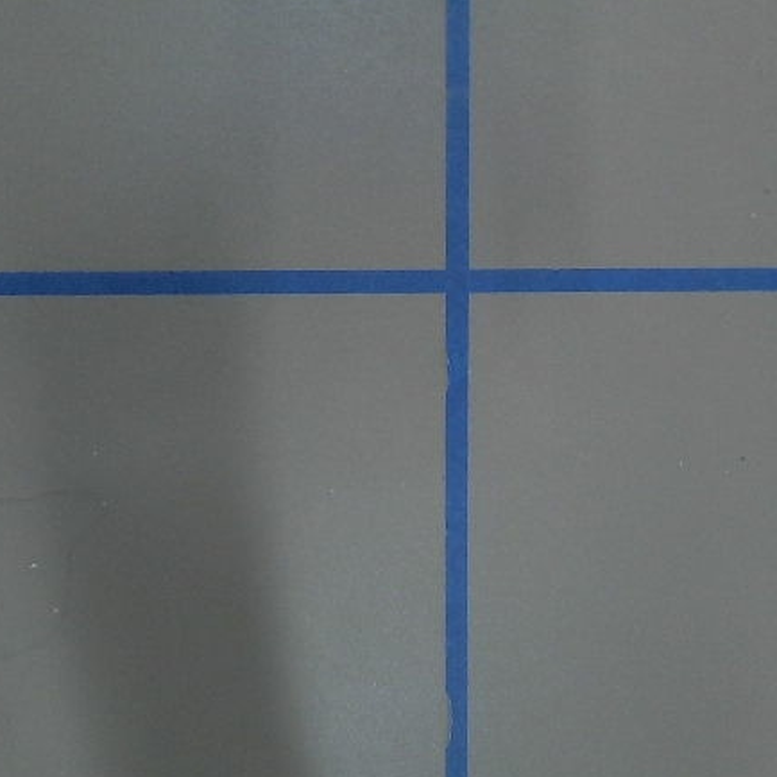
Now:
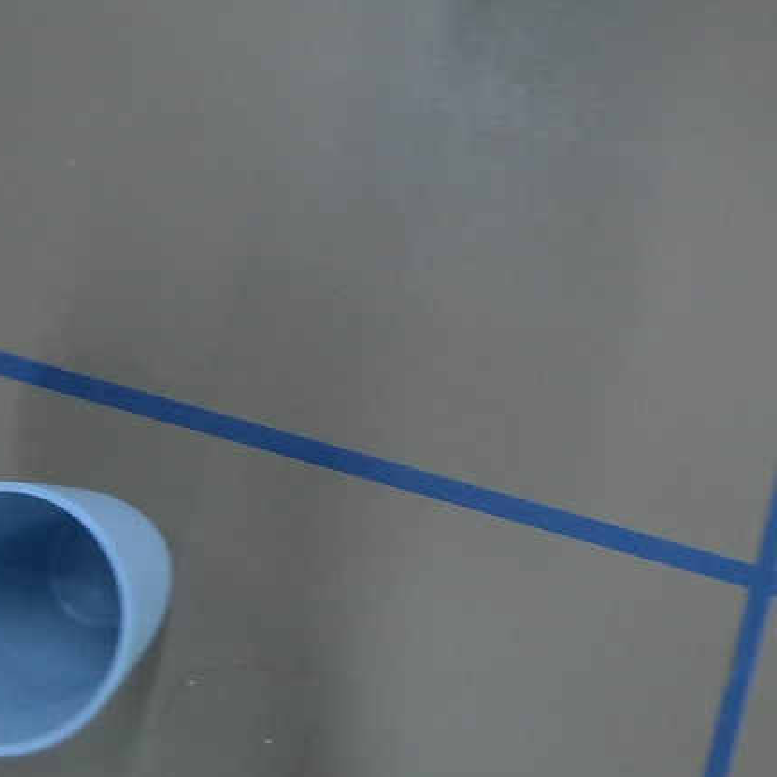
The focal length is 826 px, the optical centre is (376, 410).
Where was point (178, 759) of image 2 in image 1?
out of view
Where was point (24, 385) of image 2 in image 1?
out of view
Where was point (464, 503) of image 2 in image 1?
[147, 296]
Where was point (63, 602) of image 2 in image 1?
out of view
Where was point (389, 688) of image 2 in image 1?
[129, 486]
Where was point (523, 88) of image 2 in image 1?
out of view
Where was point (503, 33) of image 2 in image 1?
out of view
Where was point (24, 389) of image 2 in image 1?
out of view
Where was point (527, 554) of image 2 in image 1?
[220, 326]
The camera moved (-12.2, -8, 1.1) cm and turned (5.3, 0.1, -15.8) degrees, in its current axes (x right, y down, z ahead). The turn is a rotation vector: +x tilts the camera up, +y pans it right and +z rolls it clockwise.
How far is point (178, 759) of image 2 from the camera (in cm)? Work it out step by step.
In image 1: out of view, so can't triangulate
Depth ≈ 34.2 cm
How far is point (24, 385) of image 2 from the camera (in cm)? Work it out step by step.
In image 1: out of view, so can't triangulate
Depth ≈ 34.4 cm
